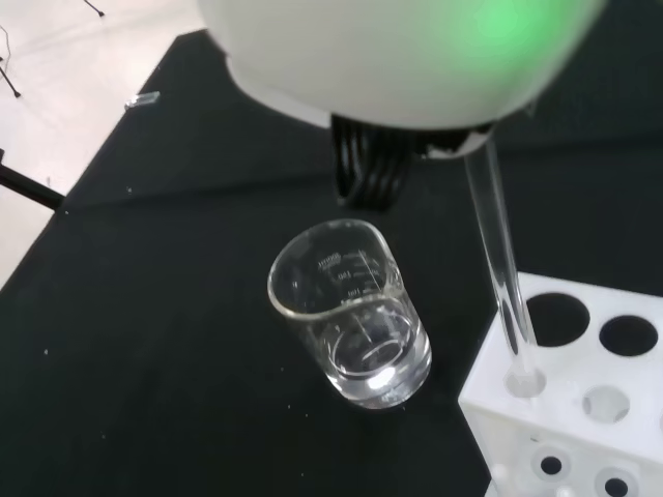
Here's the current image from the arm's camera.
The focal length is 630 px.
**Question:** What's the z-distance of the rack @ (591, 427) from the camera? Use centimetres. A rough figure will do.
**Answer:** 24 cm

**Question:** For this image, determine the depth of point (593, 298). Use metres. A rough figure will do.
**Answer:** 0.28 m

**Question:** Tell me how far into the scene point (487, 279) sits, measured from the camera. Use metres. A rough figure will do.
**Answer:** 0.41 m

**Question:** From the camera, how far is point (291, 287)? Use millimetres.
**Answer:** 354 mm

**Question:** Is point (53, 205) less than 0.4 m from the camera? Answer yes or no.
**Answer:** no

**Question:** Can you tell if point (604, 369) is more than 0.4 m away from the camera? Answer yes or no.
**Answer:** no

